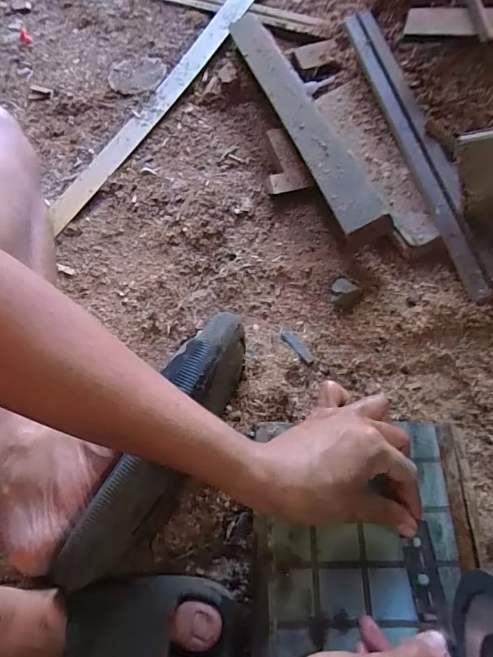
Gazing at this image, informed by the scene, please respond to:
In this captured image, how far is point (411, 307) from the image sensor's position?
1.573 feet

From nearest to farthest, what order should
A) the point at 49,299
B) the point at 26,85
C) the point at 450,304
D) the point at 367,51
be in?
1. the point at 49,299
2. the point at 450,304
3. the point at 367,51
4. the point at 26,85

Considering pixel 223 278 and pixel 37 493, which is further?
pixel 223 278

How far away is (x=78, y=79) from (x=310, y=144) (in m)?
0.434

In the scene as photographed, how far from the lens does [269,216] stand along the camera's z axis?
0.573 meters

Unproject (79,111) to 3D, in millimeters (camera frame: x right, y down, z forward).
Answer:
(-262, -342, 689)

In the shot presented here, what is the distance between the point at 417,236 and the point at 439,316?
0.102 metres

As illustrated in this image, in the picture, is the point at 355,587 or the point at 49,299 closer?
the point at 49,299

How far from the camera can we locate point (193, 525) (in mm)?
396

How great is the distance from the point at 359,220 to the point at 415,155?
138mm

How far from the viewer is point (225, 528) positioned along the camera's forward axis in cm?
40.0

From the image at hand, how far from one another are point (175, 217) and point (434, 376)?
0.381 meters

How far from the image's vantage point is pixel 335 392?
39.5cm

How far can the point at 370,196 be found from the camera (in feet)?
1.552

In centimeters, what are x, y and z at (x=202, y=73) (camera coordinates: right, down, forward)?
(-6.9, -40.3, 68.9)

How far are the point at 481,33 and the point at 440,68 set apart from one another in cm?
5.2

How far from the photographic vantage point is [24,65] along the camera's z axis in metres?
0.746

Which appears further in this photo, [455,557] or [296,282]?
[296,282]

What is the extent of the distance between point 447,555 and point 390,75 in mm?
573

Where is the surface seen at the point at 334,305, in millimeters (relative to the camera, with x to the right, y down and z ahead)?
(102, -27, 499)

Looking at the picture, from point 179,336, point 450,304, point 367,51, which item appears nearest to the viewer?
point 450,304

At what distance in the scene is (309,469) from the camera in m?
0.311

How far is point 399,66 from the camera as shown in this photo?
57.3 cm
